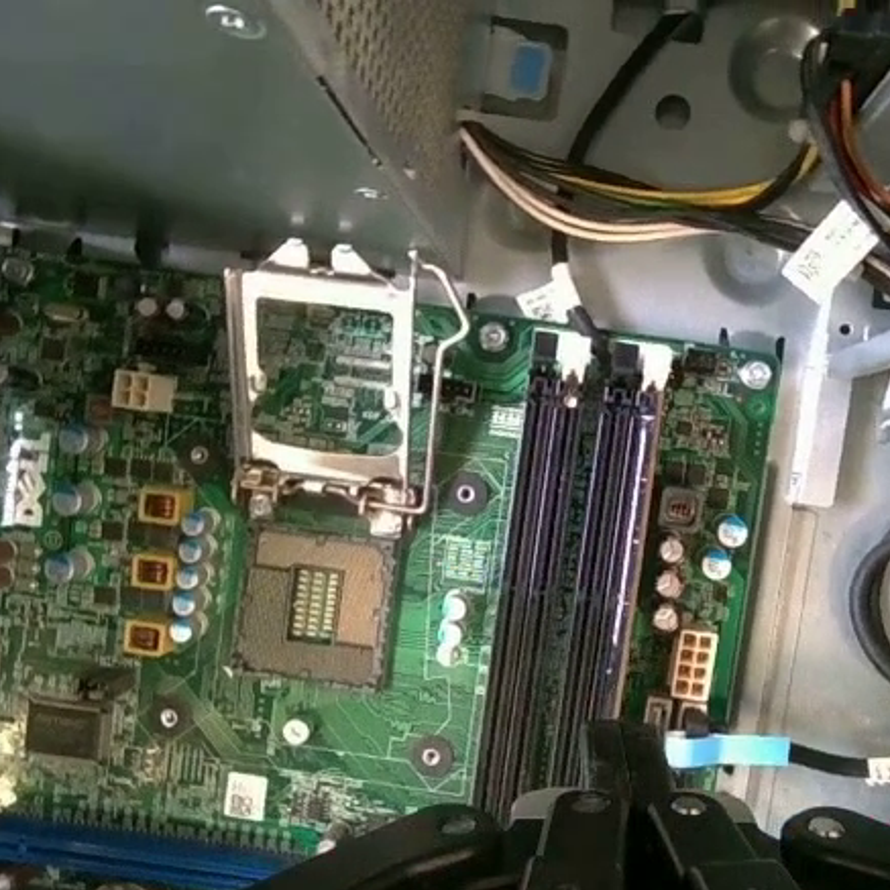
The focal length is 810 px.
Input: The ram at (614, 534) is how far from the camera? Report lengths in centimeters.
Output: Roughly 21.6 cm
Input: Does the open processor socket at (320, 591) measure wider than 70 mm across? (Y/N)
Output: N
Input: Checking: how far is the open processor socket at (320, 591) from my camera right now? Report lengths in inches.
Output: Roughly 8.8 in
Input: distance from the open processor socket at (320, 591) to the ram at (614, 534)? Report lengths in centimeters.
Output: Roughly 8.3 cm
